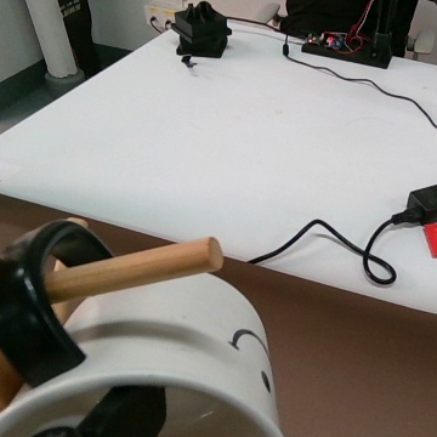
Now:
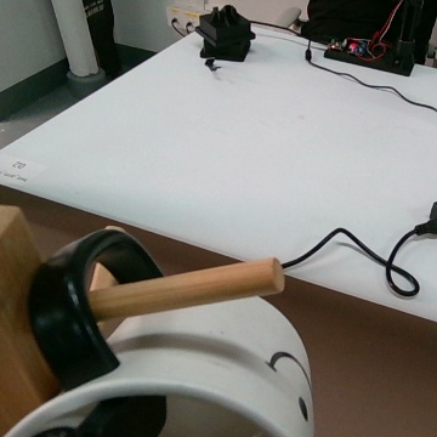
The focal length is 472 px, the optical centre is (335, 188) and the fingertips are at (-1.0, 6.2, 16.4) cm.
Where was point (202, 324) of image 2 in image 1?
[163, 310]
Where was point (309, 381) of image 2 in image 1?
[269, 355]
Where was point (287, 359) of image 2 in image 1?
[248, 336]
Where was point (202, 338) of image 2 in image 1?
[165, 324]
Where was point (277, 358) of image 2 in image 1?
[239, 336]
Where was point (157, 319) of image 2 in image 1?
[115, 306]
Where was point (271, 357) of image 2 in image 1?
[233, 336]
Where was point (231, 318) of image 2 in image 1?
[192, 302]
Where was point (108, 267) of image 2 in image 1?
[60, 258]
